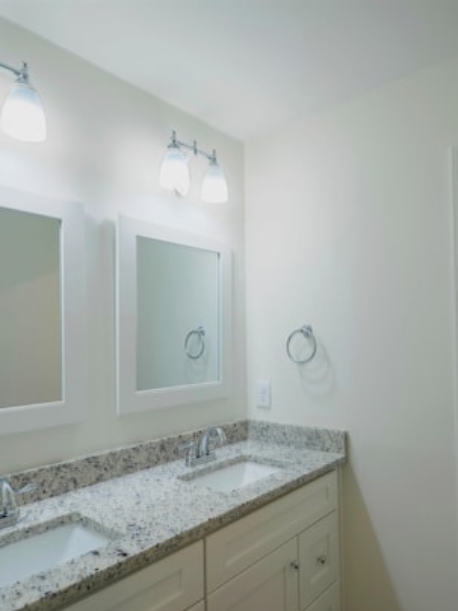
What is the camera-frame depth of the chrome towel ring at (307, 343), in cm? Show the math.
Edges: (302, 324), (302, 365)
Physical size parallel to the image plane: about 18.6 cm
Size in pixels = 365 - 324 = 41 px
Focal length: about 420 px
Depth = focal length * physical size / size in pixels = 420 * 18.6 / 41 = 190.5 cm
